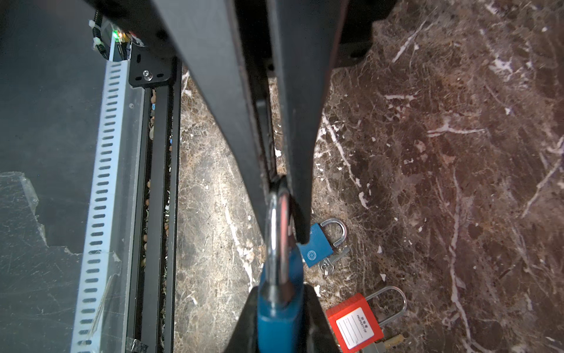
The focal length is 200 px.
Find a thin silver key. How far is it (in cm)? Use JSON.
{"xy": [327, 264], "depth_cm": 23.9}
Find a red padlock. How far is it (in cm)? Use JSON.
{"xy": [357, 330], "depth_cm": 20.7}
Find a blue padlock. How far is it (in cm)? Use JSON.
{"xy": [316, 250], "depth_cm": 23.2}
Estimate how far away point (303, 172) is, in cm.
6.4
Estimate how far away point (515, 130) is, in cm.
25.4
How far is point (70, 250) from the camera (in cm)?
26.8
